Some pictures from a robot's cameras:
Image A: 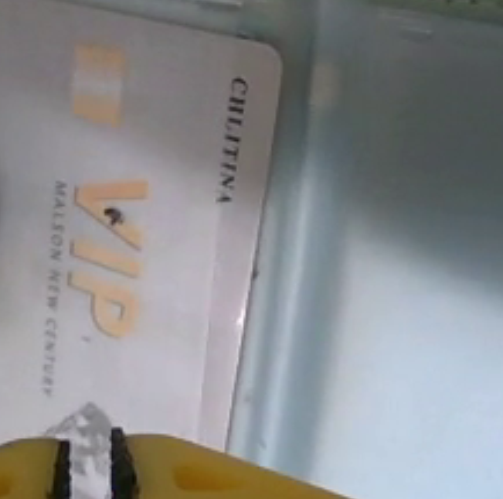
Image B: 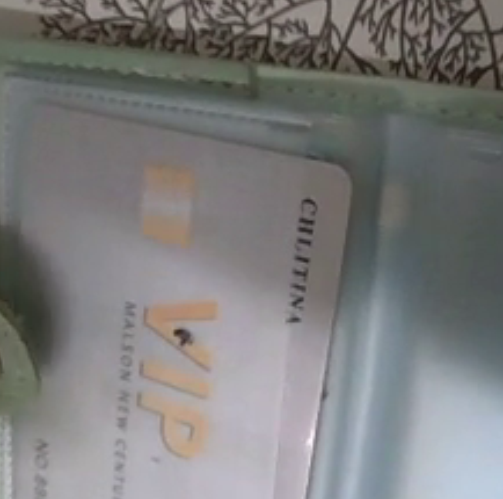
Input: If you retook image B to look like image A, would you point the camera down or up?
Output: Down
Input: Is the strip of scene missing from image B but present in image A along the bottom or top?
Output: Bottom
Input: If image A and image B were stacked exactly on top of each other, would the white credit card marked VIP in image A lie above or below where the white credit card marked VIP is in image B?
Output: Above
